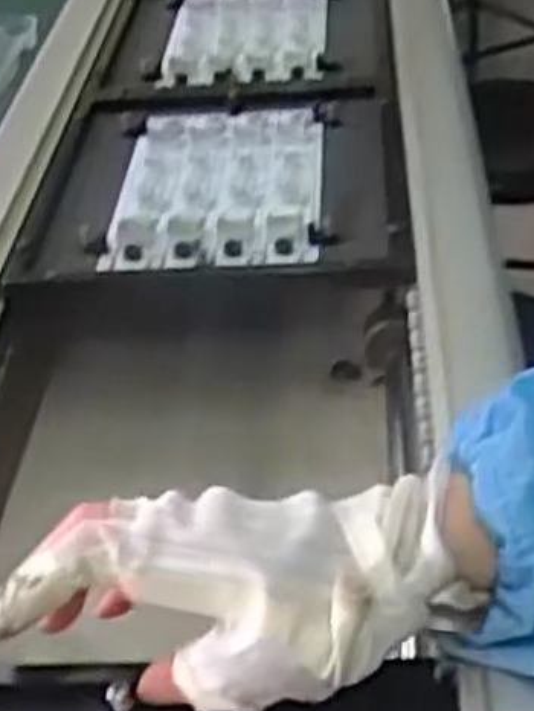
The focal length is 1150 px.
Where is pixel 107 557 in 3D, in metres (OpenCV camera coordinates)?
(-0.054, 0.069, 0.393)

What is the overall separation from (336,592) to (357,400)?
0.342m

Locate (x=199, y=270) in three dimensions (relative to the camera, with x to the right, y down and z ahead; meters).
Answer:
(-0.039, -0.048, 0.659)

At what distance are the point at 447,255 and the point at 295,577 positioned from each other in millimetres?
296

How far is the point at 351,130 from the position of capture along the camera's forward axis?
2.600 ft

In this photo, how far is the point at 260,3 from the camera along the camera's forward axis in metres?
1.013

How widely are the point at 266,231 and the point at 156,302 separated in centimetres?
7.7

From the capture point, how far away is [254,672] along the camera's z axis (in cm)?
38.4

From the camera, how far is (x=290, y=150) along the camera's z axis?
78.1 centimetres

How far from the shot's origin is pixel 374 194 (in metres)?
0.743

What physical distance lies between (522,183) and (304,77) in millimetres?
492

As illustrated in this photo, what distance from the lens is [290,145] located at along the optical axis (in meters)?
0.784

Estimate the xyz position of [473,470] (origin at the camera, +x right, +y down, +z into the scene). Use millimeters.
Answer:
(73, 41, 404)

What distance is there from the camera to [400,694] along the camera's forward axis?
41.2cm

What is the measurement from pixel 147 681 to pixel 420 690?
0.325 feet

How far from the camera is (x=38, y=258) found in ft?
2.183

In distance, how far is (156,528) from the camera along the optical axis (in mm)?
395
